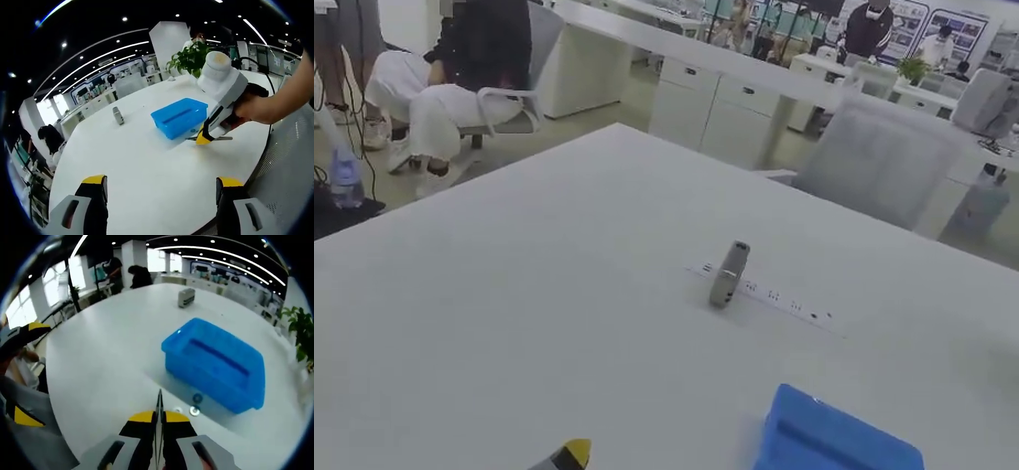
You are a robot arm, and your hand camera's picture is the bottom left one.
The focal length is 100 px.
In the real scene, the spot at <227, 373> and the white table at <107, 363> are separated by 23.7 cm, point to point.
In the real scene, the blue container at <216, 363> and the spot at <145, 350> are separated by 14.5 cm, point to point.
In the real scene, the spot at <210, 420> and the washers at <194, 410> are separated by 2.9 cm, point to point.
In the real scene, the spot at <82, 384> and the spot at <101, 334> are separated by 16.0 cm, point to point.
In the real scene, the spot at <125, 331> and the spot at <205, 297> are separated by 56.1 cm, point to point.
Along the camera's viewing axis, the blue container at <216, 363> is 18.4 cm out.
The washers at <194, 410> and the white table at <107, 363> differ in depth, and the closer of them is the washers.
